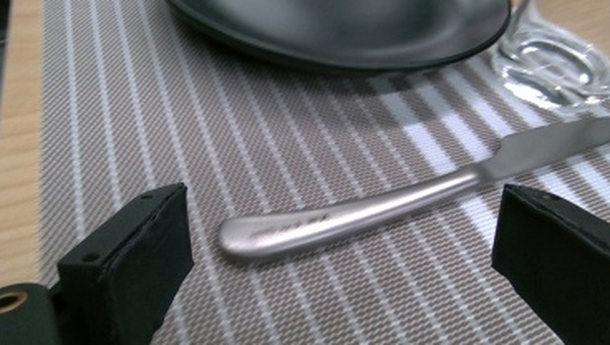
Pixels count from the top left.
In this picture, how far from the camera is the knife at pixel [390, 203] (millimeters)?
Around 140 mm
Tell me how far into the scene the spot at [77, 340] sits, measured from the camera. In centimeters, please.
Around 6.3 cm
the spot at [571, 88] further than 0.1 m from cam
Yes
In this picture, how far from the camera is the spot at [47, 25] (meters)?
Around 0.193 m
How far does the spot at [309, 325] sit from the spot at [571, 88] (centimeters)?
Around 19.3 cm
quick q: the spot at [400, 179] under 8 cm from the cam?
No
